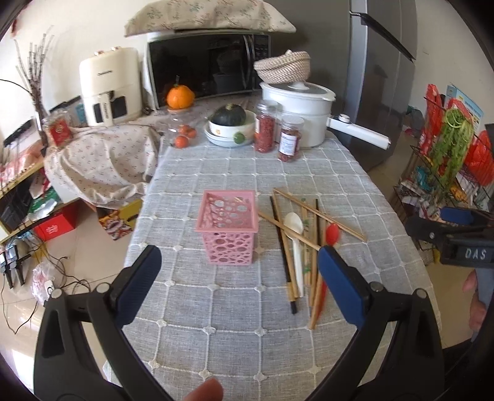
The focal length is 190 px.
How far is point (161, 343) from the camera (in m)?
0.188
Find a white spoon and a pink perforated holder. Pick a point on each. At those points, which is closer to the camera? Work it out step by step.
White spoon: at (292, 220), depth ≈ 34.3 cm
Pink perforated holder: at (227, 219), depth ≈ 28.6 cm
Depths: 28.6 < 34.3
Closer to the camera: pink perforated holder
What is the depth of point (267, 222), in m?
0.358
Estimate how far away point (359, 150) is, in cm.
72.8
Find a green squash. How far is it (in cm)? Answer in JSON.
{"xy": [230, 114], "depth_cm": 52.4}
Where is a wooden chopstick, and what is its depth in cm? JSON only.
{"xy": [343, 227], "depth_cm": 32.7}
